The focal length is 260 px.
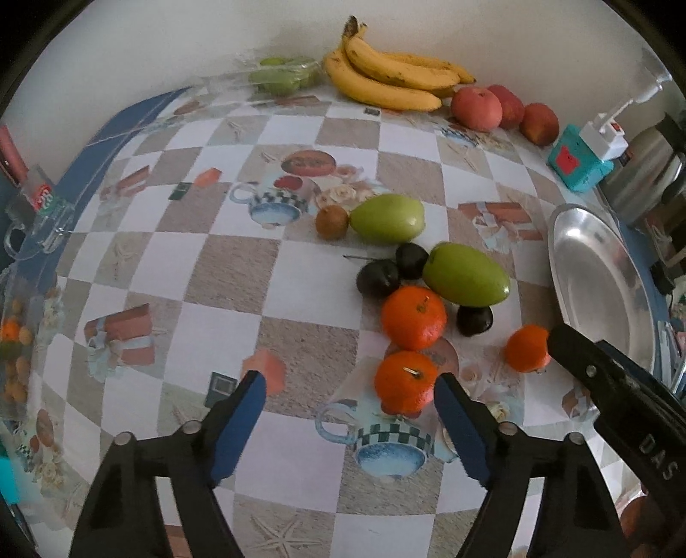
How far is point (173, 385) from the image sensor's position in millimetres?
148

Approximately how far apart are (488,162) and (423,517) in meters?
0.354

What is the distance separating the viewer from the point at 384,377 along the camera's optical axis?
0.453 ft

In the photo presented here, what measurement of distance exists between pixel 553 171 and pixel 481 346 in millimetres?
333

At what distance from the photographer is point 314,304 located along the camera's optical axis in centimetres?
17.7

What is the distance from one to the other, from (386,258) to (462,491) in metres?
0.180

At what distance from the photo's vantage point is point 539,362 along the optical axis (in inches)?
5.51

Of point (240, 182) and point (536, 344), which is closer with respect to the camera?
point (536, 344)

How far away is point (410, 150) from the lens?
240 millimetres

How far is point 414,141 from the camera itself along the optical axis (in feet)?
0.811

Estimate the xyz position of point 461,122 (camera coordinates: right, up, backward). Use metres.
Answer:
(0.158, 0.248, -0.275)

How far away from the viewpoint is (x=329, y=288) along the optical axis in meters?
0.182

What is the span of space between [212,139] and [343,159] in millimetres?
166

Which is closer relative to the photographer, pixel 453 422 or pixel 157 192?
pixel 453 422

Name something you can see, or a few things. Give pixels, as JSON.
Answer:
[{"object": "steel plate", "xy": [600, 275]}]

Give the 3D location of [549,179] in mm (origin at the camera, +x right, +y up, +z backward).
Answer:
(286, 173, -260)

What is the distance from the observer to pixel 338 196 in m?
0.213

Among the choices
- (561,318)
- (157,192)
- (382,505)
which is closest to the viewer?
(382,505)
